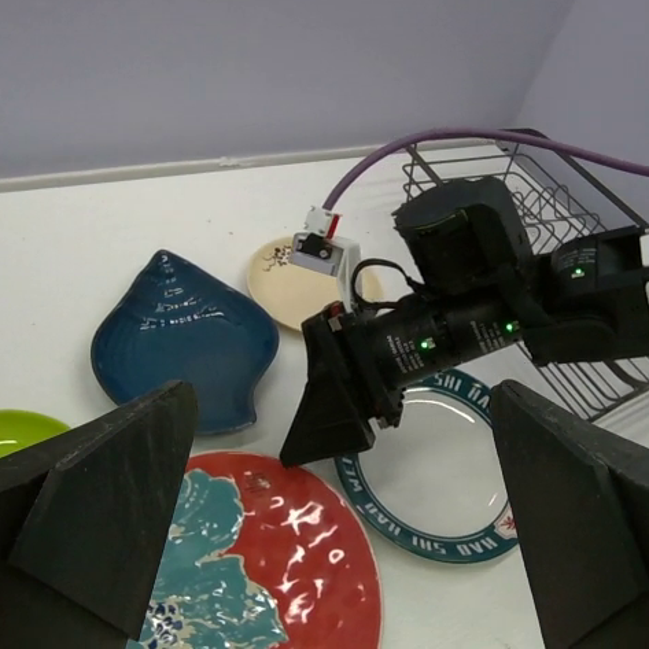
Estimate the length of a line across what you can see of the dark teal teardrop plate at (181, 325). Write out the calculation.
Real size ≈ 14.6 cm
Edge pixels: (114, 309), (253, 392)
Size in pixels = sqrt((253 - 114)^2 + (392 - 309)^2) = 162 px
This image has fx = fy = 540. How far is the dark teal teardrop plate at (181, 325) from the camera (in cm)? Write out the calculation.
Depth = focal length * real size / size in pixels = 540 * 14.6 / 162 = 48.7 cm
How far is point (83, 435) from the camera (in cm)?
10.1
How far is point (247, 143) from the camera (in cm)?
74.5
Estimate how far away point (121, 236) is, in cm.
57.9
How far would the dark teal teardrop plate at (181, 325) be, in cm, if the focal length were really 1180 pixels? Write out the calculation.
Depth = focal length * real size / size in pixels = 1180 * 14.6 / 162 = 106.3 cm
